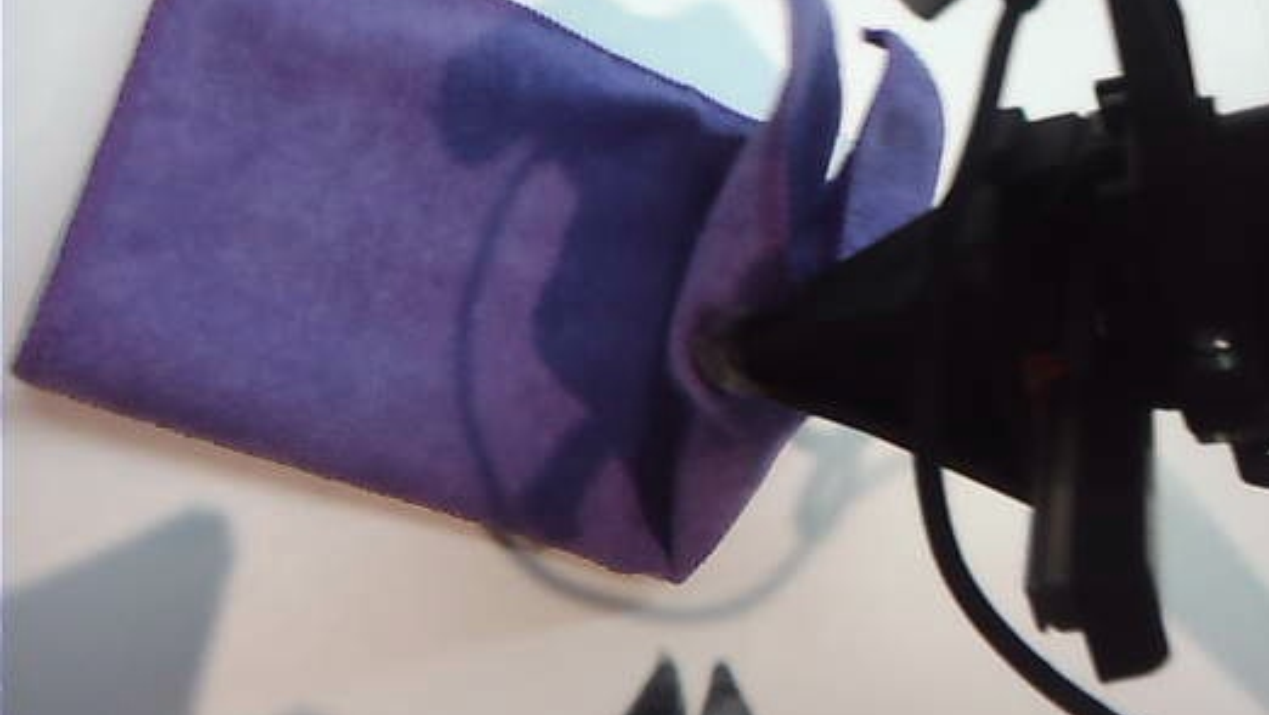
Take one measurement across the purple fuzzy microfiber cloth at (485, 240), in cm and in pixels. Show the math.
Real span ≈ 14.8 cm
Edge pixels: (405, 497), (554, 23)
Apparent span = √((554 - 405)² + (497 - 23)²) = 497 px
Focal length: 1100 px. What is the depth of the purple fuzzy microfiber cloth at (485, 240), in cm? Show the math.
Distance from the camera = focal length × real span / apparent span = 1100 × 14.8 / 497 = 32.8 cm
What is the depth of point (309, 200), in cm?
29.0
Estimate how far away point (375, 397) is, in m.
0.287
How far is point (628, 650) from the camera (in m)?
0.311
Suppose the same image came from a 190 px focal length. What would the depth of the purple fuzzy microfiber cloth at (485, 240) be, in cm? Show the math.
Distance from the camera = focal length × real span / apparent span = 190 × 14.8 / 497 = 5.7 cm
